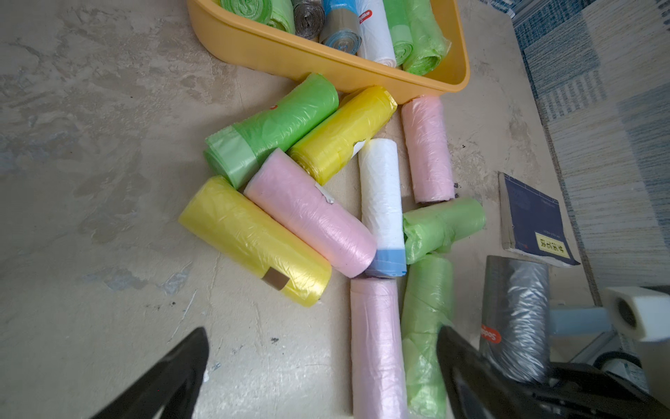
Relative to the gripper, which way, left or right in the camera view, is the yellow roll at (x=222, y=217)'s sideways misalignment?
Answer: Left
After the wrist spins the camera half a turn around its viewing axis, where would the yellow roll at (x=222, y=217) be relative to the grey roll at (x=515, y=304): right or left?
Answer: Right
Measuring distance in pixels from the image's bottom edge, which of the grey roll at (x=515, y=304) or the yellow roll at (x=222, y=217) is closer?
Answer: The grey roll
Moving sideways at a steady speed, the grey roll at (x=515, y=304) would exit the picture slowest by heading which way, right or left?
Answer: Left
